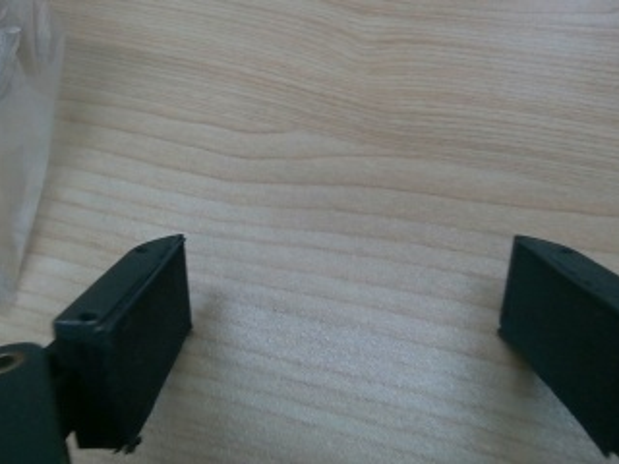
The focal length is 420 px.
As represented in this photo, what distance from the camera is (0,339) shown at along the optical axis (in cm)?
11.3

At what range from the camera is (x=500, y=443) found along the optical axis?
0.100 m

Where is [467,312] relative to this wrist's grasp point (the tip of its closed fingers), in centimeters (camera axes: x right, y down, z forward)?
(3.4, 1.3, 0.2)

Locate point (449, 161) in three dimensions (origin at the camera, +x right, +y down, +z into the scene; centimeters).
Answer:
(4.5, -2.3, 13.4)

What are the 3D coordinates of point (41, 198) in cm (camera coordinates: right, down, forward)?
(-8.4, -1.1, 13.1)

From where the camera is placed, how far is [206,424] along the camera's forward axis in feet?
0.339

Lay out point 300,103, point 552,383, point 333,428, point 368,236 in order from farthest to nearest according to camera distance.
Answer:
point 300,103 > point 368,236 > point 333,428 > point 552,383

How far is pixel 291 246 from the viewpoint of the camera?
0.123 meters

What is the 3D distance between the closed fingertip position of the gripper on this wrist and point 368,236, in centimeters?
1.6

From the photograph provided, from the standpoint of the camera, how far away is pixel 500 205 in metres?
0.127

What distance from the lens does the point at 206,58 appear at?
0.503ft

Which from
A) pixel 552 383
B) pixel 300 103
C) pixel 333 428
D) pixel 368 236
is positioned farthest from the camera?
pixel 300 103

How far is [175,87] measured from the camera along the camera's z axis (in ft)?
0.486

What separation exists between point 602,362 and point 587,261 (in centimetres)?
1.9

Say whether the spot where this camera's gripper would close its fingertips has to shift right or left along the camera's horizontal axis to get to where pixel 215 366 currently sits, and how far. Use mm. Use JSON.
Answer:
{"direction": "left", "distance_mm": 33}

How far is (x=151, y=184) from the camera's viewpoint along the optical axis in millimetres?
132

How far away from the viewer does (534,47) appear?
0.153 m

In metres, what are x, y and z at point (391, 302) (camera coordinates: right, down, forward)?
(0.023, 0.019, 0.116)

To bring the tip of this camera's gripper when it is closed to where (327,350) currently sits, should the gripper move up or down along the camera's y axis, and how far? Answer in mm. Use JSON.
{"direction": "down", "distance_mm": 23}

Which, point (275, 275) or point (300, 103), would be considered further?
point (300, 103)

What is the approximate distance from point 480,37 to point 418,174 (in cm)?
6.6

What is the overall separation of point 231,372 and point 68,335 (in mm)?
53

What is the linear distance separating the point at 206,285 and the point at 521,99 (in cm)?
12.1

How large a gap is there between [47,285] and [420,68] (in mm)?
140

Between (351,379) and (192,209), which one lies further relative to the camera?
(192,209)

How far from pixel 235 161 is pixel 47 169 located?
6.1 centimetres

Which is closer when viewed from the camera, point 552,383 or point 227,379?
point 552,383
